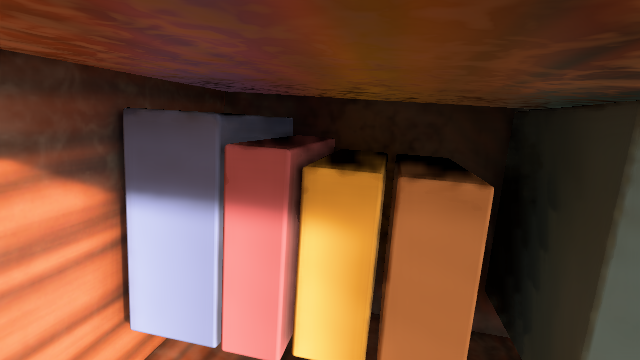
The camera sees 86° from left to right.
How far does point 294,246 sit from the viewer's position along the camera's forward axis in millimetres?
400

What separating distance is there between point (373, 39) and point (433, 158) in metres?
0.414

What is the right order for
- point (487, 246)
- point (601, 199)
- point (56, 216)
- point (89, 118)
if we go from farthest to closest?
point (487, 246)
point (89, 118)
point (56, 216)
point (601, 199)

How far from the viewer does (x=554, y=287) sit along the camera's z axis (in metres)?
0.360

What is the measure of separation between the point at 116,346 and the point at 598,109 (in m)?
0.606

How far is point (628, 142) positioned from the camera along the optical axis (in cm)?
27.1

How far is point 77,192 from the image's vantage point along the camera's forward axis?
36.5cm

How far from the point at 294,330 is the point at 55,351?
0.823ft

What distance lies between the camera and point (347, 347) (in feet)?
1.256

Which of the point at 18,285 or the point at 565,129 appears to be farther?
the point at 565,129

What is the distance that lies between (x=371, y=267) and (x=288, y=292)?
0.104m

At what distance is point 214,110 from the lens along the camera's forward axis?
62.3 cm

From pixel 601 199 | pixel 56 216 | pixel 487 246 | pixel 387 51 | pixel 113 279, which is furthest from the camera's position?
pixel 487 246

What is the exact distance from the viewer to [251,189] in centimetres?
35.8

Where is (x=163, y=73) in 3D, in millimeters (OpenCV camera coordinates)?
(-178, -121, 388)

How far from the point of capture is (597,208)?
0.989 ft

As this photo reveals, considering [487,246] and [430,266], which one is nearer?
[430,266]

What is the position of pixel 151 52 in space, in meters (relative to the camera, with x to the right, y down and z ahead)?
(-0.119, -0.090, 0.242)

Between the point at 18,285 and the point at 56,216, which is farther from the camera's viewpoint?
the point at 56,216

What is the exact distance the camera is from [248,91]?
0.606 metres

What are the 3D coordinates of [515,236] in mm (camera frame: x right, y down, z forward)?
(275, 79, 480)

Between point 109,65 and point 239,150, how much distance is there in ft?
0.507

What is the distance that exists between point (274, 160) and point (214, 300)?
181 millimetres
